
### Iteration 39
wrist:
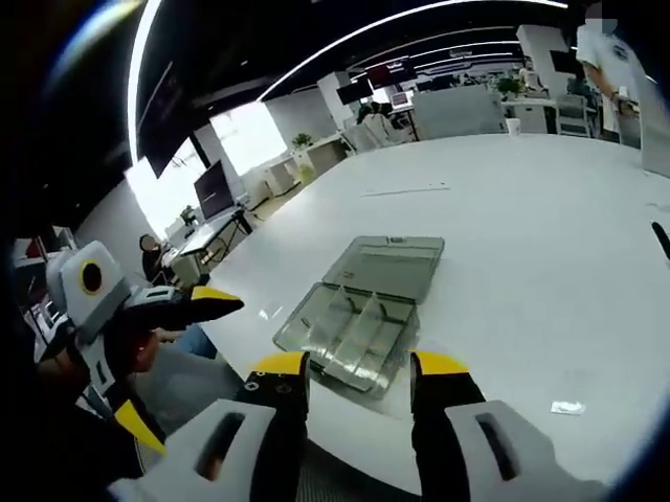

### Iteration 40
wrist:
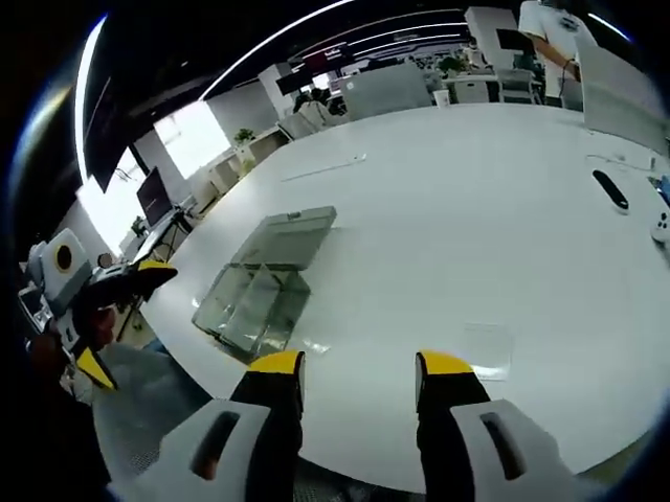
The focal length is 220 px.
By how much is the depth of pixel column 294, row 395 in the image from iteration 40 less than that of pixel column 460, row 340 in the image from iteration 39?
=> 6.1 inches
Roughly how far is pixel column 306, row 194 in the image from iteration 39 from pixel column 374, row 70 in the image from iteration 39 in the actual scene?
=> 100.7 inches
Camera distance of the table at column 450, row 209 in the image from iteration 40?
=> 11.5 inches
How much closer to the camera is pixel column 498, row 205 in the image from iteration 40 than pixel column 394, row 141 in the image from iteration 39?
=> 71.4 inches
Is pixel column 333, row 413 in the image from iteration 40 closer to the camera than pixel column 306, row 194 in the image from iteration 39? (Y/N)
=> Y
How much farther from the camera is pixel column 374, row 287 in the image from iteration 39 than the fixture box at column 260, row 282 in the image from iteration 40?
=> 1.9 inches
